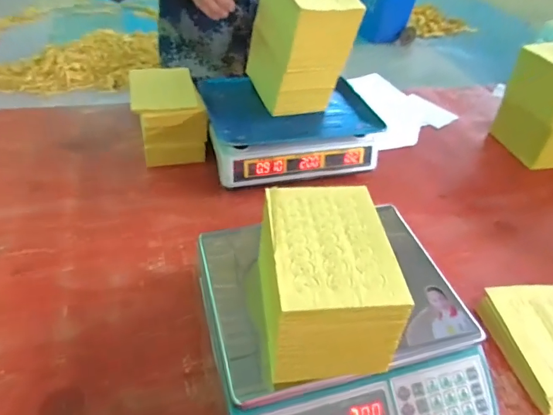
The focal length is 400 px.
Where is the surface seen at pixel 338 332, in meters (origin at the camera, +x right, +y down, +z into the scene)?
(0.058, 0.115, 0.369)

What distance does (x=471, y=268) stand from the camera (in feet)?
2.23

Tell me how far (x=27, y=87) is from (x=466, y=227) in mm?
2659

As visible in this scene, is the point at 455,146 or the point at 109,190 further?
the point at 455,146

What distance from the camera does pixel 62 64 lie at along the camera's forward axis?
8.150 feet

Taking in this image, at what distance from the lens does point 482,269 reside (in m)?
0.68

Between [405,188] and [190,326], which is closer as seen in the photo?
[190,326]

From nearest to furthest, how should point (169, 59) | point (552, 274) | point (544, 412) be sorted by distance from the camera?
point (544, 412)
point (552, 274)
point (169, 59)

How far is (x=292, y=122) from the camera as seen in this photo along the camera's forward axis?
2.518 ft

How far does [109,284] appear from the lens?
576mm

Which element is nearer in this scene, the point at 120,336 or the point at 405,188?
the point at 120,336

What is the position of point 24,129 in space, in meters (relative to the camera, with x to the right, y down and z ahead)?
(-0.498, -0.155, 0.791)

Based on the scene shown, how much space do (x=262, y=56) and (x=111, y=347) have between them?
1.820 ft

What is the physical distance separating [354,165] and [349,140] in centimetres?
4.8

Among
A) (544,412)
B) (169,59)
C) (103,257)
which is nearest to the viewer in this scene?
(544,412)

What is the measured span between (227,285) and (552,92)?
764 mm

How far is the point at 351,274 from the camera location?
369 millimetres

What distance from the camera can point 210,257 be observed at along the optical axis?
51.7 cm

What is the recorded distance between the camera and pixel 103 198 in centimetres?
73.0

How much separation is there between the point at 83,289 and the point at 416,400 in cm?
45.5

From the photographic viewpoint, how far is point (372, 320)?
35.8 cm

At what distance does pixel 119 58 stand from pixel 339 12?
2404 mm

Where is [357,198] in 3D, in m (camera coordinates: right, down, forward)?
(0.090, -0.010, 0.443)
